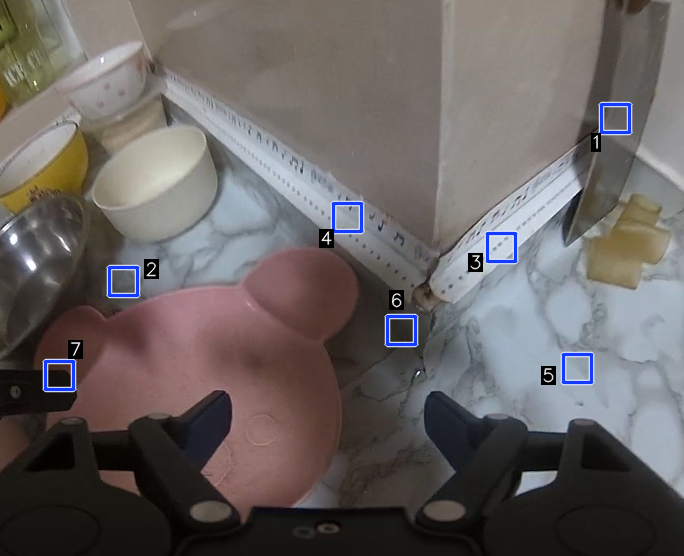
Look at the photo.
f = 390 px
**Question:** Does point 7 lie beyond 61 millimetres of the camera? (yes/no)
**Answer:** yes

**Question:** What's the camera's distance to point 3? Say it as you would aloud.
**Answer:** two hundred four millimetres

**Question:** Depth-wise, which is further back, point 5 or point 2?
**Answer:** point 2

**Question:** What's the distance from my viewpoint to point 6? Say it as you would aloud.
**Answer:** two hundred thirty-one millimetres

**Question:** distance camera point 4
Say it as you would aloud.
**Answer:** two hundred twenty-eight millimetres

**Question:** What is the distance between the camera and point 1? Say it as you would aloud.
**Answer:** one hundred eighty-nine millimetres

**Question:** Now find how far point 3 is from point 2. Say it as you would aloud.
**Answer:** two hundred eighty-five millimetres

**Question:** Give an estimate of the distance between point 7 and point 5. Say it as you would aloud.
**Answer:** two hundred eighty-three millimetres

